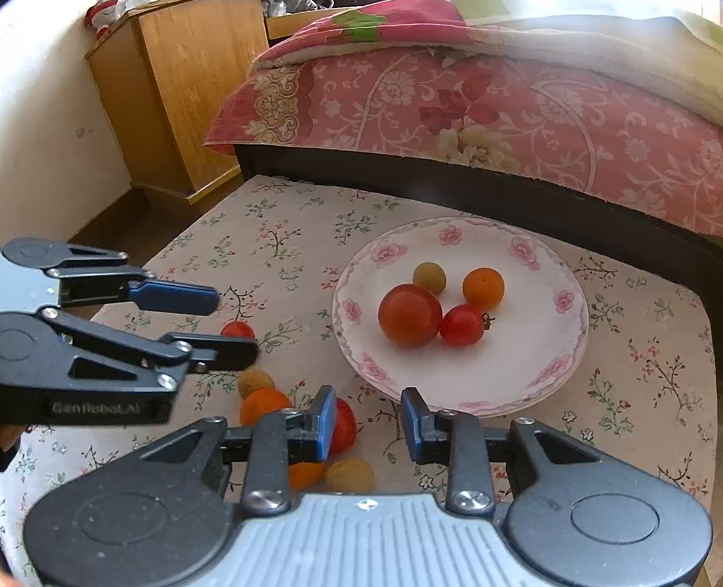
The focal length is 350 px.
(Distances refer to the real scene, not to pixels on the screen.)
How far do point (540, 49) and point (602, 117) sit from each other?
0.266 feet

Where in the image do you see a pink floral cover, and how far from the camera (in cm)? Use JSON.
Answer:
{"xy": [506, 118], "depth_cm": 28.1}

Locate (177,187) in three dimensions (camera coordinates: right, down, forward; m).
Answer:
(-0.495, -0.293, 0.830)

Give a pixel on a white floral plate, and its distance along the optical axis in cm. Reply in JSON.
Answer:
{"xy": [534, 330], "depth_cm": 23.6}

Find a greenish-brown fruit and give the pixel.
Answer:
(429, 278)

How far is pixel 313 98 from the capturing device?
0.389m

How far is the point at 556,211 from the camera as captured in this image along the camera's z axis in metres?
0.297

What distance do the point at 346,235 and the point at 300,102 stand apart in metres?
0.192

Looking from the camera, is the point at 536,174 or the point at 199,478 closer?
the point at 199,478

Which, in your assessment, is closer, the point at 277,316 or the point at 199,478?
the point at 199,478

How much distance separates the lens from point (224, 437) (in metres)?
0.083

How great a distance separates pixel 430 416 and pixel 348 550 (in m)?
0.068

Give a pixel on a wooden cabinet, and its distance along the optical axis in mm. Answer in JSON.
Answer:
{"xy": [194, 80], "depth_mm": 661}

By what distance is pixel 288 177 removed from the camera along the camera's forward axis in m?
0.470

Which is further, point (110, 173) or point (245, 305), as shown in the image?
point (110, 173)

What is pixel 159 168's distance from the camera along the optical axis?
2.700 ft

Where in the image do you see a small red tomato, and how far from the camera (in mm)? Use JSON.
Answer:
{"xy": [463, 324], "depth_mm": 227}

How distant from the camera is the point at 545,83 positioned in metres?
0.247

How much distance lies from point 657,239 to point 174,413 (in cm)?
45.0

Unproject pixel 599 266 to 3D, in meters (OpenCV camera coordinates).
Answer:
(0.223, -0.029, 0.277)

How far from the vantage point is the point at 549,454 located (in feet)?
0.237

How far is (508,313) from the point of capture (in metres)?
0.252

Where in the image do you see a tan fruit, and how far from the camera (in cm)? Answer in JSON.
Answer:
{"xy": [350, 476], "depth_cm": 17.7}
